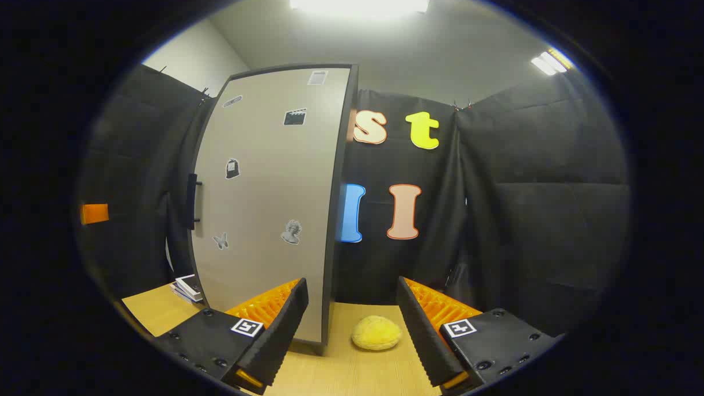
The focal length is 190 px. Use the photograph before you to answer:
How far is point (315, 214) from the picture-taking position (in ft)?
1.122

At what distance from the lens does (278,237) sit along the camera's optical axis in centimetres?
34.3

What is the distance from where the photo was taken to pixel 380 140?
1007 mm

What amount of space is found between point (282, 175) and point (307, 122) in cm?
13.3

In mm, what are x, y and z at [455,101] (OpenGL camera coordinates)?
(600, 649, -818)

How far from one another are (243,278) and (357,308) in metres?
0.566

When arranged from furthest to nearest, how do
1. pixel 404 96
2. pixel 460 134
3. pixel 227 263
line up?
pixel 404 96
pixel 460 134
pixel 227 263

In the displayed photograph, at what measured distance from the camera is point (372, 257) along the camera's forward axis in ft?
3.353

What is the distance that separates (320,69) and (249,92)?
191mm

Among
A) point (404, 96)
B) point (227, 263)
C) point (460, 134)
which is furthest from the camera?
point (404, 96)

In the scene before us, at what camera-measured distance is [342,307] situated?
2.254 ft

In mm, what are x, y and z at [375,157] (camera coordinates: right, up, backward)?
(130, 262, -1020)

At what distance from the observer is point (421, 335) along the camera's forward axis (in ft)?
0.229

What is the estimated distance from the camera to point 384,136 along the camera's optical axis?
1004 mm

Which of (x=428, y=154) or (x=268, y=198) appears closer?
(x=268, y=198)

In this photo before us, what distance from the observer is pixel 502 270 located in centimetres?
39.7

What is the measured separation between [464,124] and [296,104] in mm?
769

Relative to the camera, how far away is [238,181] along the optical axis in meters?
0.342

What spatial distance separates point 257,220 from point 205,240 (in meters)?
0.184

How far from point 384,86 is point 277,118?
3.188ft

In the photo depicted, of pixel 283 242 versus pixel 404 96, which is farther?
pixel 404 96

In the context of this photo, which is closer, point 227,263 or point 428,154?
point 227,263

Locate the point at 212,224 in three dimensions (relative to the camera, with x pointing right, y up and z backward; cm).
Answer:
(-33.2, -6.7, -34.1)
